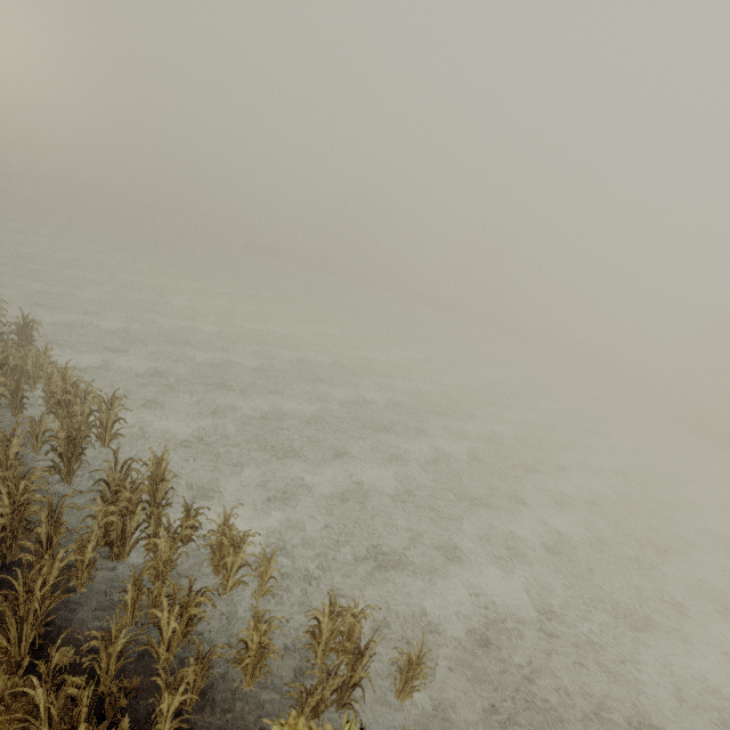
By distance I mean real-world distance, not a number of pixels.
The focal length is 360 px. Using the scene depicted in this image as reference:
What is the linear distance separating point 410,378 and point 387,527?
14340 mm

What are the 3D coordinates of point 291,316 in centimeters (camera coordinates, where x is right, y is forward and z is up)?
(-641, 3178, 422)

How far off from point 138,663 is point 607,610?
1149 cm

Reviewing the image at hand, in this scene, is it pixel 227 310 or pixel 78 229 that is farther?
pixel 78 229

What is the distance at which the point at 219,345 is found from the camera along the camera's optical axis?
2048 centimetres

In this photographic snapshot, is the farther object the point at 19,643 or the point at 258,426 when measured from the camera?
the point at 258,426

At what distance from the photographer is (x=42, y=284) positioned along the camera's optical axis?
2162cm

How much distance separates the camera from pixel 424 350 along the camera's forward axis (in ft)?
111

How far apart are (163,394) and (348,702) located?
11.9 m

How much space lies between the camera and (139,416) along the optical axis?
12445mm

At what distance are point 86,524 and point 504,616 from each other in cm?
1016

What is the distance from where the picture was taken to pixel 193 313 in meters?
24.7

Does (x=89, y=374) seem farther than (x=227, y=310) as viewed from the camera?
No

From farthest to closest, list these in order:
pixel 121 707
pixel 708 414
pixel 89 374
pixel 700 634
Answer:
pixel 708 414 > pixel 89 374 > pixel 700 634 > pixel 121 707

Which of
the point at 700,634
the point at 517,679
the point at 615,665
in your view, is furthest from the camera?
the point at 700,634

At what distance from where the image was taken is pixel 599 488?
1708cm

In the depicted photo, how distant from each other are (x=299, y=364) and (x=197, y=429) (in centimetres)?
890

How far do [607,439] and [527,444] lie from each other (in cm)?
860

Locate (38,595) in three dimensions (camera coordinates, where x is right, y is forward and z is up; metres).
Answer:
(-4.63, 5.18, -3.28)

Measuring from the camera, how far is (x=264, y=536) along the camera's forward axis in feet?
30.6

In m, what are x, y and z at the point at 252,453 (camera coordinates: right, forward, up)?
(-3.78, 12.28, -2.97)
